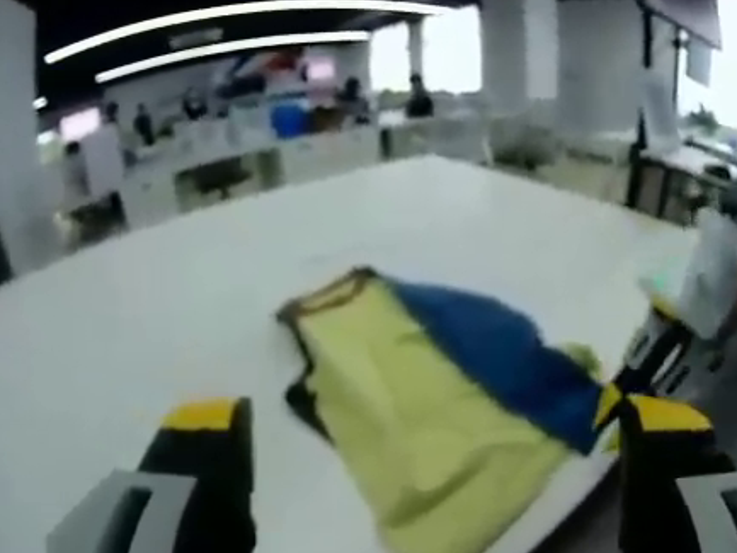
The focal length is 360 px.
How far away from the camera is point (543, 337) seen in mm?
417

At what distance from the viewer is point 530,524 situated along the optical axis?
0.726 feet

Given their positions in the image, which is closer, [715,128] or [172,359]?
[172,359]

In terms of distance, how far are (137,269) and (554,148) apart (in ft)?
11.772

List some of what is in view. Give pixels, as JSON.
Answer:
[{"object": "white desk", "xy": [96, 346]}]

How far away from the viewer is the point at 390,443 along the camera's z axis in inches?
11.83

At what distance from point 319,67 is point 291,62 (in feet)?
3.257

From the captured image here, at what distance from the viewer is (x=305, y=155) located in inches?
94.98

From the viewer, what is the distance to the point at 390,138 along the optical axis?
2780 millimetres

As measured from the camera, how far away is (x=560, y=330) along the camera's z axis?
0.421m

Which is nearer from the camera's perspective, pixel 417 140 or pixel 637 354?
pixel 637 354

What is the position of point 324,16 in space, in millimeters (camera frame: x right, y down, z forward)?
(-952, -4312, 4949)

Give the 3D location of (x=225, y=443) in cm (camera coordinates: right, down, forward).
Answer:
(-4.0, 4.5, 8.6)

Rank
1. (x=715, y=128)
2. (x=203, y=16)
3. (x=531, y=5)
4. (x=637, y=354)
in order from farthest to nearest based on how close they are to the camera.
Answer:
(x=203, y=16) > (x=531, y=5) > (x=715, y=128) > (x=637, y=354)

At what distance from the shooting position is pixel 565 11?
3451 millimetres

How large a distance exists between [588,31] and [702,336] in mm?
5246

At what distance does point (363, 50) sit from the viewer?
5.569 meters

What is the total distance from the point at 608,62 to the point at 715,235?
498.7 centimetres
